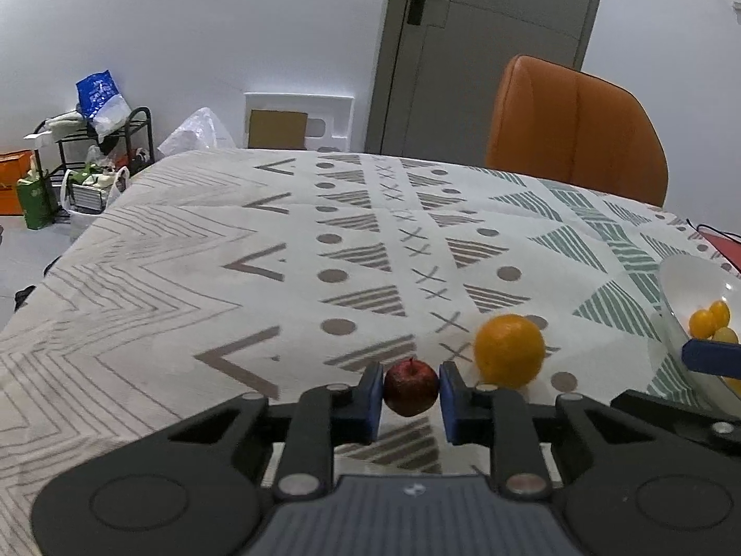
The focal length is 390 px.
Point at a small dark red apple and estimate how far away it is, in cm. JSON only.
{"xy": [411, 387], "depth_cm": 12.7}
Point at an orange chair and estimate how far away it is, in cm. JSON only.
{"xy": [574, 134], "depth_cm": 72.2}
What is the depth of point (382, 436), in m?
0.167
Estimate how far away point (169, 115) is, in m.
1.350
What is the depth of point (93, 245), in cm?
22.3
